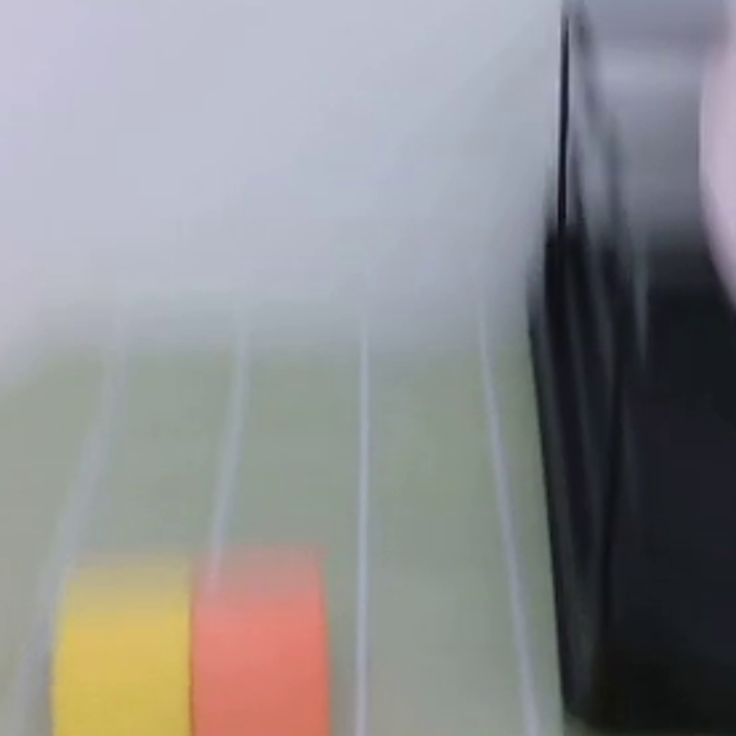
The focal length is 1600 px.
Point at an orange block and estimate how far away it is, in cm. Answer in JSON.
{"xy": [261, 628], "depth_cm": 44.2}
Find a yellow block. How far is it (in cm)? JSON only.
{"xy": [126, 615], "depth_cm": 44.6}
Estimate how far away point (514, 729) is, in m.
0.463
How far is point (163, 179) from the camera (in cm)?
67.9
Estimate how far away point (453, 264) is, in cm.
70.2
